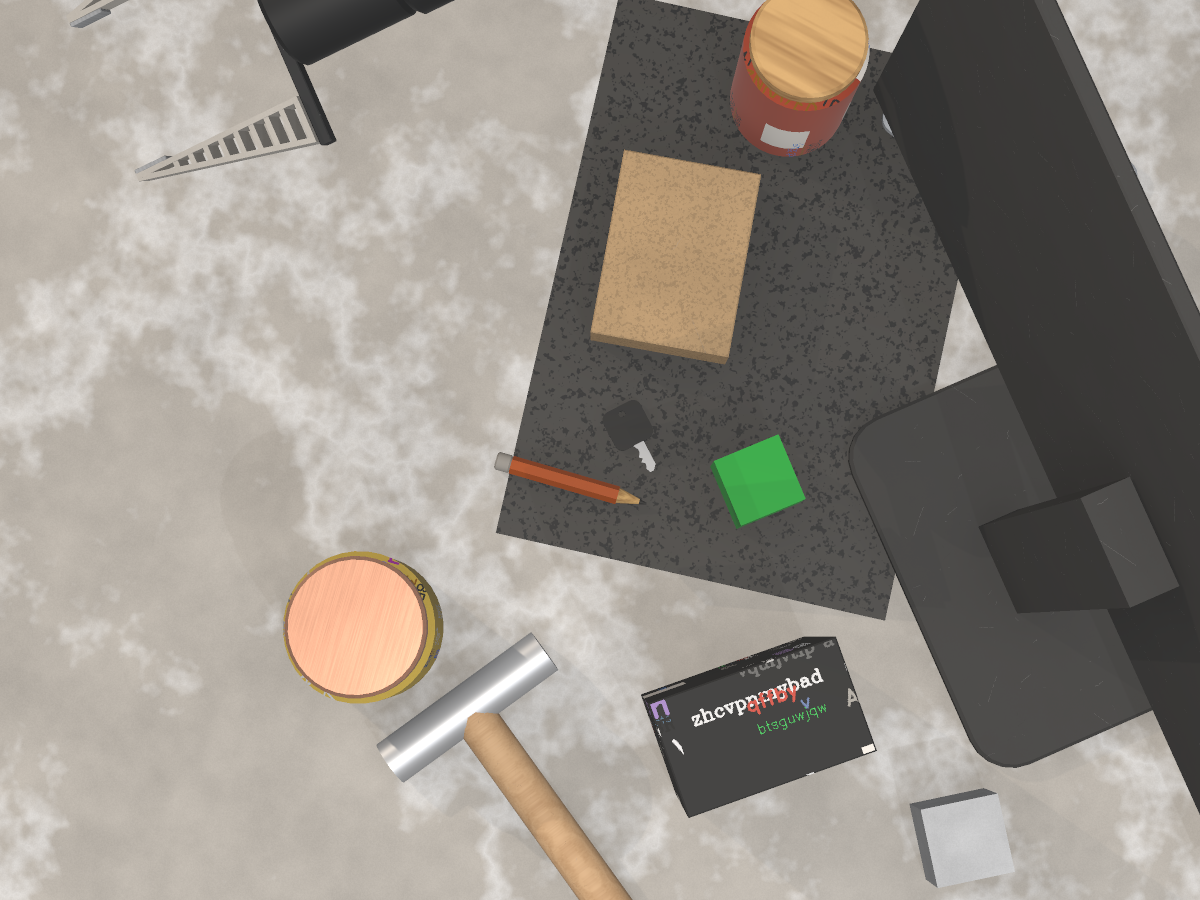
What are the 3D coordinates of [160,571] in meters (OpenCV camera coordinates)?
(-0.258, 0.071, 1.294)

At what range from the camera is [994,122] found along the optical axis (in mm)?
997

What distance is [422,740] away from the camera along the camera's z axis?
1.26 m

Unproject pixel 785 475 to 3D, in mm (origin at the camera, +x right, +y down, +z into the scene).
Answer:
(106, 15, 1260)

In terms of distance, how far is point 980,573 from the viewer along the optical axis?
128.5 centimetres

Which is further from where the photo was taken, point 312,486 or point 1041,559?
point 312,486

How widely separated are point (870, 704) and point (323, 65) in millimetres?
499

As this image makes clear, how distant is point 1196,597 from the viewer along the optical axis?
39.42 inches

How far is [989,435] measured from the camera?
4.239 ft

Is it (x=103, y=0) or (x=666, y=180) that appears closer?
(x=103, y=0)

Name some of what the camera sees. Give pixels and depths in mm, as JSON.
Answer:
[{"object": "box", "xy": [758, 723], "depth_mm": 1119}, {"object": "hammer", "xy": [506, 761], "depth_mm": 1260}]

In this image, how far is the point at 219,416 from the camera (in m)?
1.30

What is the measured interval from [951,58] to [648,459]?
35.9 cm

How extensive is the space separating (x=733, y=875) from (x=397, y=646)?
0.817ft

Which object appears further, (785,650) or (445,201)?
(445,201)

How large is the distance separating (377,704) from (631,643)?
0.15m

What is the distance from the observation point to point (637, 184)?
1278 millimetres

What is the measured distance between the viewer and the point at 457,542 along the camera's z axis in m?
1.30
